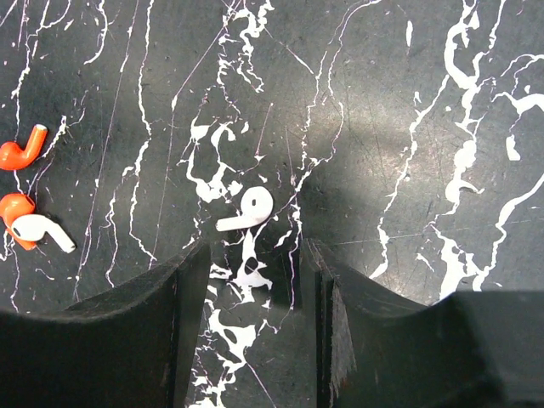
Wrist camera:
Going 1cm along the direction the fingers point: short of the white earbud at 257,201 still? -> Yes
